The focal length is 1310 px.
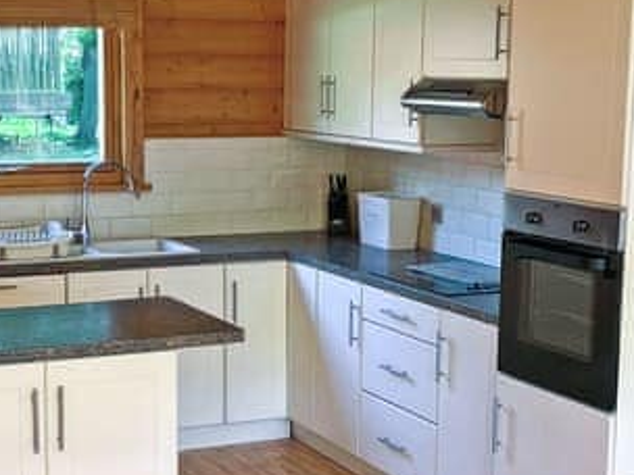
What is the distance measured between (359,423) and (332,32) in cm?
172

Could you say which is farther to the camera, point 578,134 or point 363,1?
point 363,1

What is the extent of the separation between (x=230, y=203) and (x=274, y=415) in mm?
1085

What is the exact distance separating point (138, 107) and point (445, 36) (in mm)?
1651

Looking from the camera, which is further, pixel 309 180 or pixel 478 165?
pixel 309 180

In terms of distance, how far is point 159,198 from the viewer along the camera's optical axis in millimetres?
6068

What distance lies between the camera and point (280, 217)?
6.37 meters

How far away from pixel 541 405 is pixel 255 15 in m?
2.79

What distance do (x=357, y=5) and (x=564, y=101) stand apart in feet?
5.94

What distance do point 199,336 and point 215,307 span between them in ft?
6.14

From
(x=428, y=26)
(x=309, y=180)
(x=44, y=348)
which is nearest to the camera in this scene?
(x=44, y=348)

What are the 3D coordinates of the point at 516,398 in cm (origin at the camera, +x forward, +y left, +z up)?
(418, -63, -51)

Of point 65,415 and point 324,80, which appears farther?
point 324,80

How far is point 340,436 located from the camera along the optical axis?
17.7 ft

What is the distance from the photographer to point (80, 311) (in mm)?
3957

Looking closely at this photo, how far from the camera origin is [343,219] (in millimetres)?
6275

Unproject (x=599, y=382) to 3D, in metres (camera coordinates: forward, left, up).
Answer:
(3.80, -0.82, -0.42)

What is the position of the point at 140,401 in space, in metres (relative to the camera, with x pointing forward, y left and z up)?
(3.74, 0.51, -0.47)

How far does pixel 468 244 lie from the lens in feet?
18.0

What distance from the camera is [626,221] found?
12.1 ft

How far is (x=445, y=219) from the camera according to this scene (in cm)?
566

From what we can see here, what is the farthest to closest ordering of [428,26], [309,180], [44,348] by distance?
[309,180]
[428,26]
[44,348]

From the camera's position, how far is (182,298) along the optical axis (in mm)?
5444
